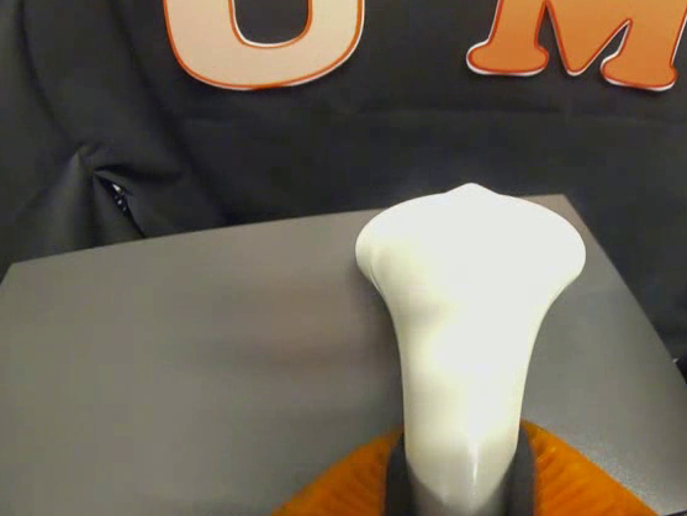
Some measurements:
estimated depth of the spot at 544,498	7.6 centimeters
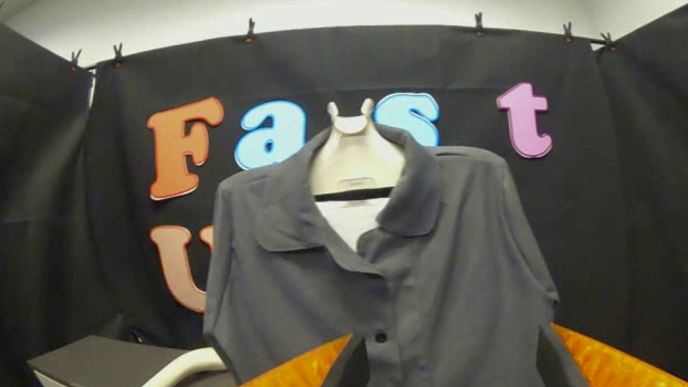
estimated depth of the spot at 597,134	108.6 centimeters
